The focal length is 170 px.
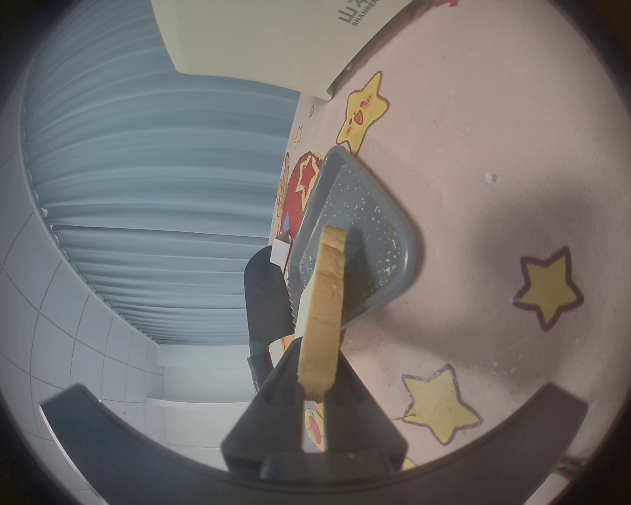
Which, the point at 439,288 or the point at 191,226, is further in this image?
the point at 191,226

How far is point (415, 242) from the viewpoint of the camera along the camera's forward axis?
0.06 metres

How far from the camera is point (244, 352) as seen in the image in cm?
306.7

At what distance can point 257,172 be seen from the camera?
2.736ft

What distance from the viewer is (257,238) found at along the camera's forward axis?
3.737ft

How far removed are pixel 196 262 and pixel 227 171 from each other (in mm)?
810

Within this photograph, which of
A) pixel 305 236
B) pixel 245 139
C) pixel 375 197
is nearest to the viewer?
pixel 375 197

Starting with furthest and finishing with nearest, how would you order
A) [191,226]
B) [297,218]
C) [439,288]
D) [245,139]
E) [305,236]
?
[191,226], [245,139], [297,218], [305,236], [439,288]

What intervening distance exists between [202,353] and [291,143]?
400.7 centimetres

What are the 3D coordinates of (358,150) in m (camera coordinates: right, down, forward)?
(0.030, -0.071, 0.106)

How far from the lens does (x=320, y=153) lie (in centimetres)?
17.1

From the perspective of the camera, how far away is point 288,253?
26.1cm

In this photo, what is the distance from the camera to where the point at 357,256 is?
0.318 feet

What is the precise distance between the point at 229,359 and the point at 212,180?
3.51 meters

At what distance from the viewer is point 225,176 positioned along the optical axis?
812mm

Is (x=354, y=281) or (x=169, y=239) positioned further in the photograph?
(x=169, y=239)

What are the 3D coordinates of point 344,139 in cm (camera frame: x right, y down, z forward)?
(2.4, -9.1, 12.1)

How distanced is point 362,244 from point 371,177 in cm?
3.7

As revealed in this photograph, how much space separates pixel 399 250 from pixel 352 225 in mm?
41

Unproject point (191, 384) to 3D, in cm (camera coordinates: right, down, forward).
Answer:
(-246.3, 263.0, 236.3)

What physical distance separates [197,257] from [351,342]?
54.56 inches

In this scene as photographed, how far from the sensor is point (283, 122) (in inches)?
26.75

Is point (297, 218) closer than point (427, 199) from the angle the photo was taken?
No
